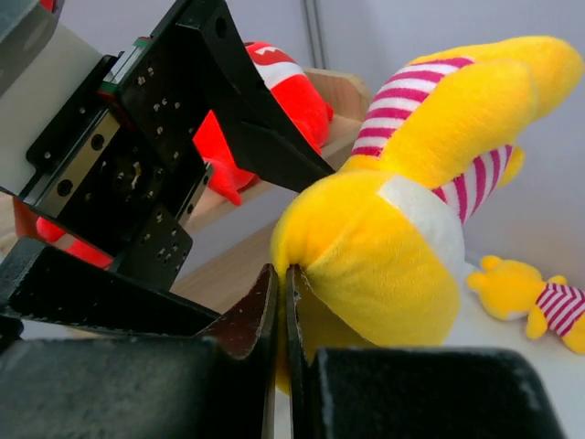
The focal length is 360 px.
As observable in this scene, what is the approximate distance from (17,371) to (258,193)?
355 mm

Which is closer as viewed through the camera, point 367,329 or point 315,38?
point 367,329

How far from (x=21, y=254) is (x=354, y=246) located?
10.6 centimetres

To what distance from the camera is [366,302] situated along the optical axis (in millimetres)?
137

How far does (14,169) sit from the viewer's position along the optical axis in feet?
0.386

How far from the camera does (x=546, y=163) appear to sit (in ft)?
1.877

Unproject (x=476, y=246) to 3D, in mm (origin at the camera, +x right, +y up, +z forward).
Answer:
(397, -52, 766)

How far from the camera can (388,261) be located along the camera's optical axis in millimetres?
133

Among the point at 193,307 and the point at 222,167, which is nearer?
the point at 193,307

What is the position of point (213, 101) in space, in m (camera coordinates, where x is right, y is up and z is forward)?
(-0.038, 0.057, 0.170)

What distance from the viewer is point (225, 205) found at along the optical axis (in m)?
0.365

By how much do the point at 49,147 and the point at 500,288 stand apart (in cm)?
69.7

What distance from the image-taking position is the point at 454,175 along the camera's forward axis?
147mm

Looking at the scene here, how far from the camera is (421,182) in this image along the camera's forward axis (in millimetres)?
144

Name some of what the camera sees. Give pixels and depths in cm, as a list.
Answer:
- yellow plush toy (384, 247): 13.1 cm

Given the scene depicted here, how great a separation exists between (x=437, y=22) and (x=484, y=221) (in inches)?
15.17

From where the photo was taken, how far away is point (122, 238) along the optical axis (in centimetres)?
15.9

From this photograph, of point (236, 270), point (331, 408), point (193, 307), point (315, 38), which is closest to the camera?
point (331, 408)
